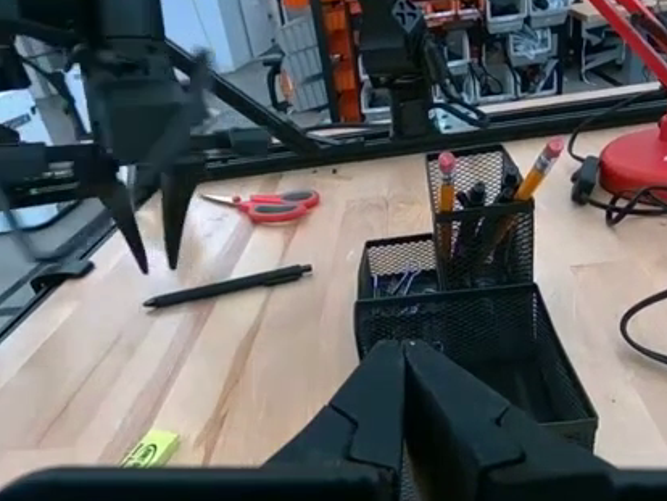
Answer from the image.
<question>Holding the pen @ (289, 274) still, which way must the gripper be shifted, right or left as the camera sees it, to end up at the pen @ (289, 274)?</question>
<answer>left</answer>
<question>First claim: the pen @ (289, 274) is nearer the camera than the small yellow eraser @ (153, 451). Second claim: the small yellow eraser @ (153, 451) is nearer the camera than the pen @ (289, 274). Which is false, the second claim or the first claim?</question>
<answer>the first claim</answer>
<question>Suppose the small yellow eraser @ (153, 451) slid a tiny bit left within the picture. Would its on-screen distance from the pen @ (289, 274) grow?</question>
<answer>yes</answer>
<question>When the small yellow eraser @ (153, 451) is dragged toward the photo's centre, which side of it trails, left or right?</question>
<answer>left</answer>
<question>In a depth map where nearer surfaces are rendered brighter, which of the pen @ (289, 274) or the small yellow eraser @ (153, 451) would appear darker?</question>
<answer>the pen</answer>
<question>If the items were listed from top to bottom as they appear in the image, would the pen @ (289, 274) come after the small yellow eraser @ (153, 451)?</question>
<answer>no</answer>
